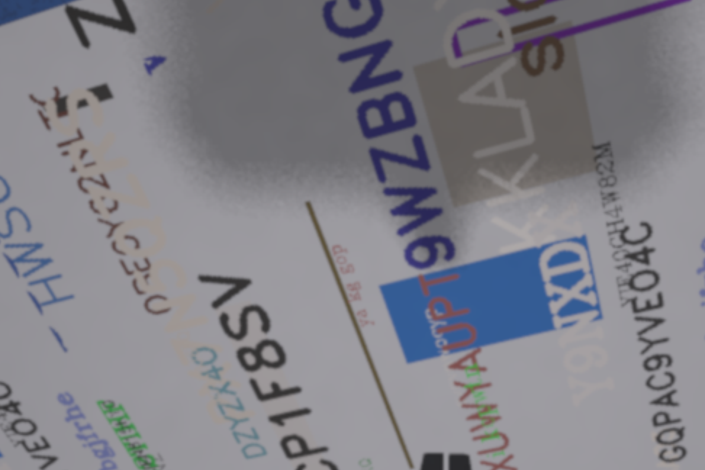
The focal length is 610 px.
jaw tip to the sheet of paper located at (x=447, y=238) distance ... 55 millimeters
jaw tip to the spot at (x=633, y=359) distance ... 71 millimeters
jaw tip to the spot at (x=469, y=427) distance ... 58 millimeters
